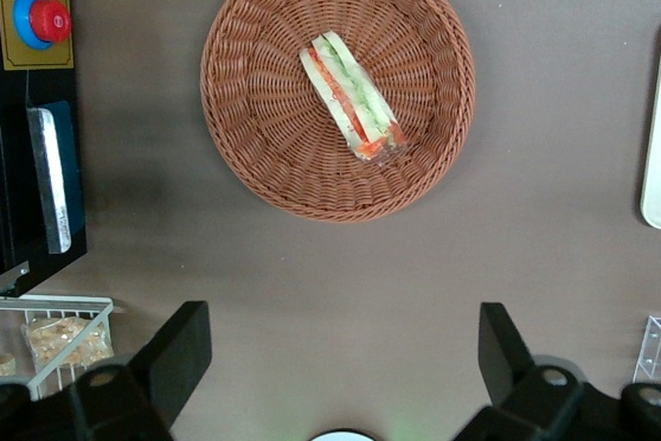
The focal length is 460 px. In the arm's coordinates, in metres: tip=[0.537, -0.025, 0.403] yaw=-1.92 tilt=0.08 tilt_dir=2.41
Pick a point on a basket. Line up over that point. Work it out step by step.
Basket: at (273, 127)
Spot straight below the gripper: (375, 149)
Offset right in the picture ≈ -0.126 m
Offset up in the picture ≈ 0.003 m
Picture right, in the arm's axes = (cos(yaw), sin(yaw)) = (cos(-1.92), sin(-1.92)) = (-0.342, -0.940)
Picture up, in the arm's axes = (-sin(yaw), cos(yaw)) = (0.940, -0.342)
Move = offset right × picture right + offset up × picture up = -0.126 × (-0.342, -0.940) + 0.003 × (0.940, -0.342) = (0.046, 0.117) m
Target = tip + move = (0.537, -0.025) + (0.046, 0.117) = (0.583, 0.092) m
Length of the move = √(0.046² + 0.117²) = 0.126 m
Already lined up (within 0.02 m)? 0.126 ≥ 0.02, so no
